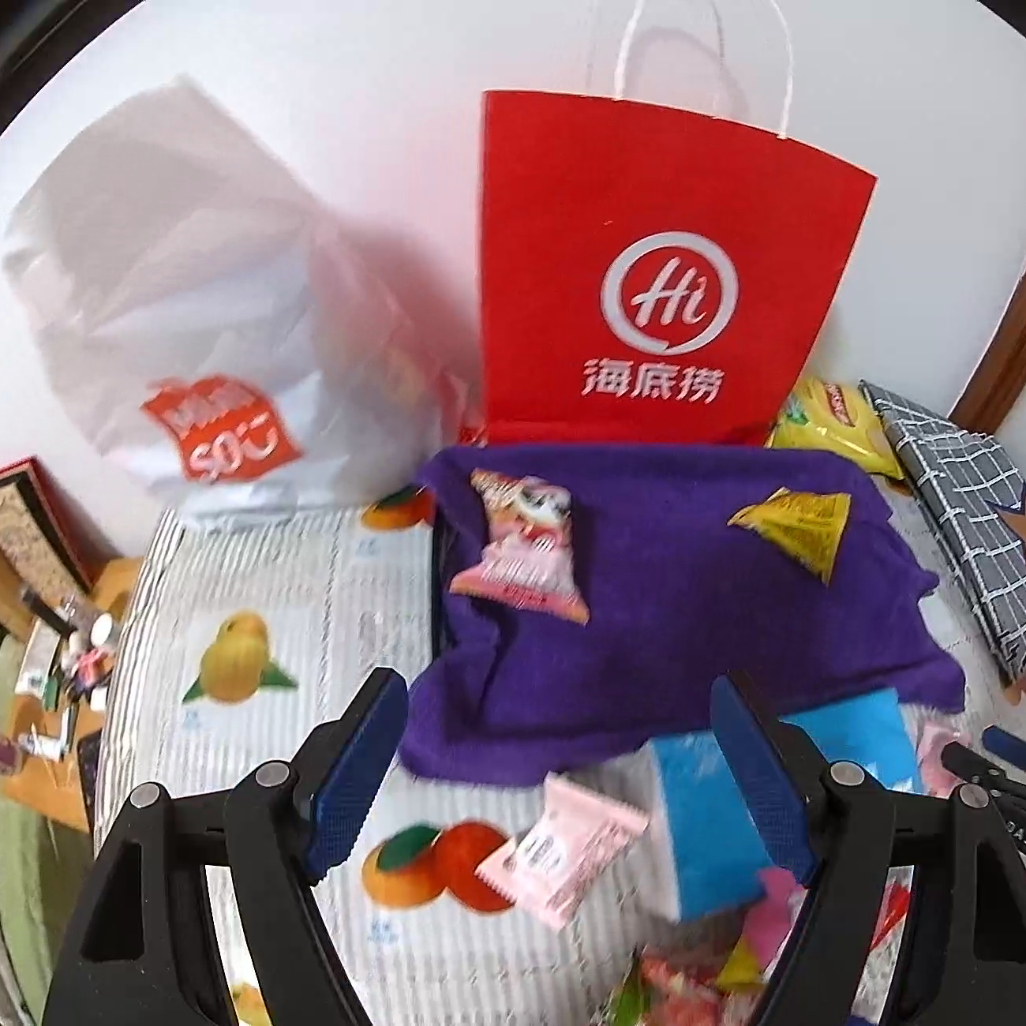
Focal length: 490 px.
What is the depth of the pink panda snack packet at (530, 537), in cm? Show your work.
Physical span ≈ 7.4 cm
Endpoints: (517, 608), (542, 481)
Span in pixels = √((542 − 517)² + (608 − 481)²) = 129 px
Distance = focal length × physical span / span in pixels = 490 × 7.4 / 129 = 28.1 cm
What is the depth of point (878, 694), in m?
0.22
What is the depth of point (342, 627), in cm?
27.6
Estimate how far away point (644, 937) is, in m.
0.19
